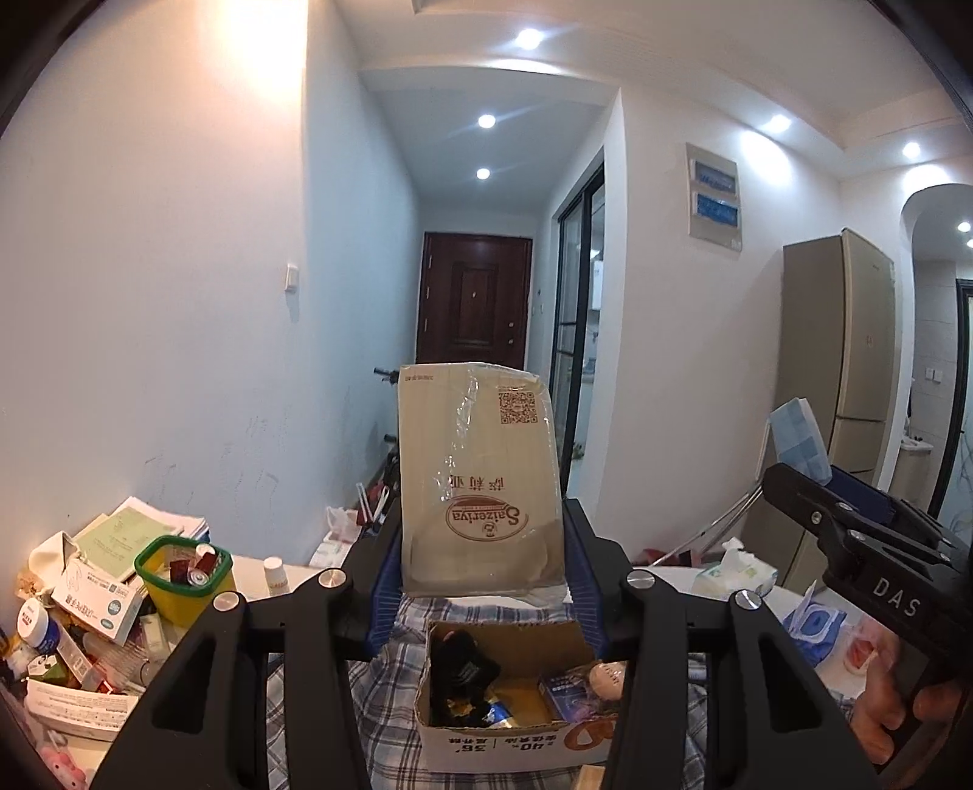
Question: Is it wrong to say that the tan paper packet at x=481, y=480 sits right of the tissue pack at x=736, y=572 from the camera's point of view?
Answer: yes

Question: If something is placed just left of the tan paper packet at x=481, y=480 in the picture, is it on the side of the tan paper packet at x=481, y=480 that faces the tissue pack at x=736, y=572?
Answer: no

Question: To get the tissue pack at x=736, y=572 sharp after focusing on the tan paper packet at x=481, y=480, would the focus have to move closer in?
Answer: no

Question: A robot ignoring depth compares the image sizes of the tan paper packet at x=481, y=480 and the tissue pack at x=736, y=572. Would it overestimate or underestimate the true size of the tan paper packet at x=481, y=480 relative to the tissue pack at x=736, y=572?
Answer: overestimate

